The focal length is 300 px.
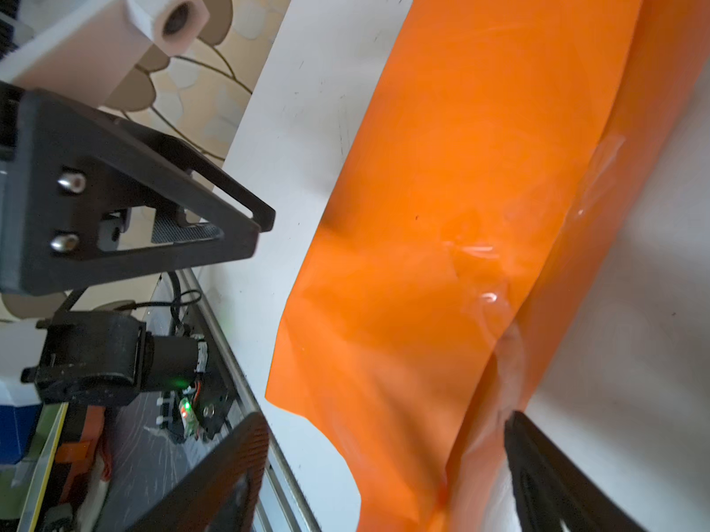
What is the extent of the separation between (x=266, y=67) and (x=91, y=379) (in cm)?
49.4

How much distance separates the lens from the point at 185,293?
1.727ft

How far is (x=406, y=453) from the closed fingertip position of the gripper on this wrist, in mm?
37

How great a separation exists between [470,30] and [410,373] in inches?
5.71

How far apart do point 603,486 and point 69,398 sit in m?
0.438

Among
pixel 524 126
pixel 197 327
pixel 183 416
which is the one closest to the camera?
pixel 524 126

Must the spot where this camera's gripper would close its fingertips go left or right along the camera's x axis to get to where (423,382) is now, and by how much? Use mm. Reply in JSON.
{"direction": "right", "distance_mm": 19}

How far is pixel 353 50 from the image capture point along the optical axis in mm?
355

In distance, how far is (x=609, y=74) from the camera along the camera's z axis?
8.4 centimetres

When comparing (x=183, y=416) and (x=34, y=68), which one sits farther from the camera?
(x=183, y=416)

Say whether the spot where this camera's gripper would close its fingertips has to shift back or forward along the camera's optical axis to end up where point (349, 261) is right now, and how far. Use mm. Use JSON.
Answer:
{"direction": "forward", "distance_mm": 62}

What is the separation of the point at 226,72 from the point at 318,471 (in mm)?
638

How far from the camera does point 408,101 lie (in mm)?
148

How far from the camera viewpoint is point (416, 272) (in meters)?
0.127

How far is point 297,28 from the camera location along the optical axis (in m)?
0.485

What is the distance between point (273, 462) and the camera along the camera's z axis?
0.291m

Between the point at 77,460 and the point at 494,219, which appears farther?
the point at 77,460

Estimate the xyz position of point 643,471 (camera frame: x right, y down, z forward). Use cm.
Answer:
(12.6, 8.4, 11.9)

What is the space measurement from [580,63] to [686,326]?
116 mm

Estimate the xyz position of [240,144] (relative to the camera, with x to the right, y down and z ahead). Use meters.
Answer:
(-0.196, -0.199, 0.539)

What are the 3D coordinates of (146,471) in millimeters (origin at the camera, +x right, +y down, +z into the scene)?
(-303, 283, 479)

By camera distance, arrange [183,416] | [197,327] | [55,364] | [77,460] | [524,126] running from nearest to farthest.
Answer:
[524,126]
[55,364]
[183,416]
[197,327]
[77,460]

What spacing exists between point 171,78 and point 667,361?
71.1 cm

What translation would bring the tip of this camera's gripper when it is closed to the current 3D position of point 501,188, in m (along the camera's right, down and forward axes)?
(0.046, -0.076, 0.011)

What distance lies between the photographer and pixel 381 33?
32.1cm

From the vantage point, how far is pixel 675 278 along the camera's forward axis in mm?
122

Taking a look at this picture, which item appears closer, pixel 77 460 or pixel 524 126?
pixel 524 126
